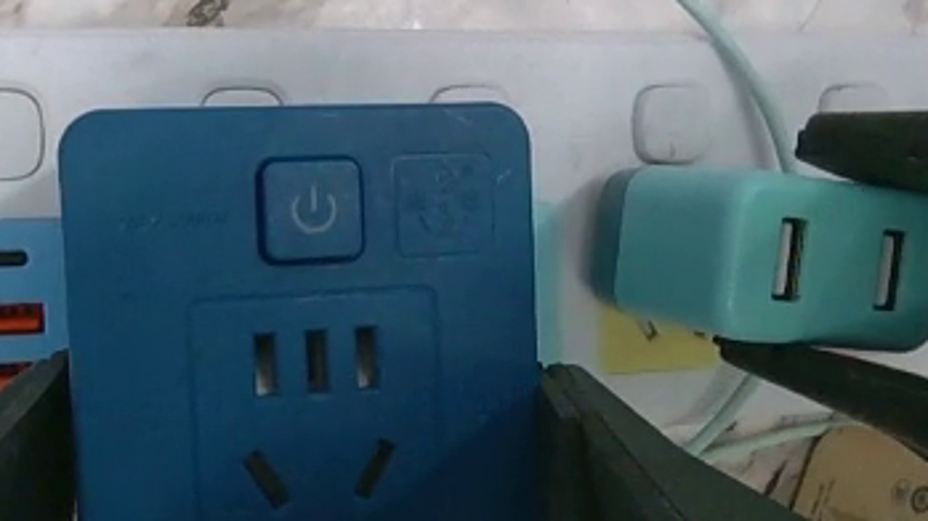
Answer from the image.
Which way, left or right, should the view swing so the shot moves off the teal two-port plug @ 745,256 and onto the dark blue cube adapter @ 304,283?

Left.

Going sideways from the right border of the picture to the dark blue cube adapter @ 304,283, would the path cross the teal two-port plug @ 745,256's horizontal position?

Yes.

